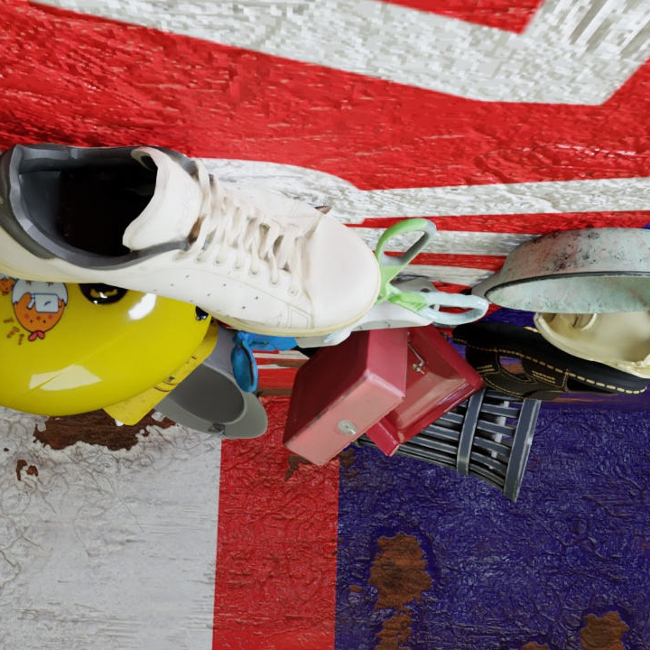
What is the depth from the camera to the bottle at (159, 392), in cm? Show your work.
Edges: (114, 420), (218, 336)
Physical span parallel to the image plane ≈ 14.7 cm
Span in pixels = √((218 - 114)² + (420 - 336)²) = 134 px
Focal length ≈ 830 px
Depth = focal length × physical span / span in pixels = 830 × 14.7 / 134 = 91.1 cm
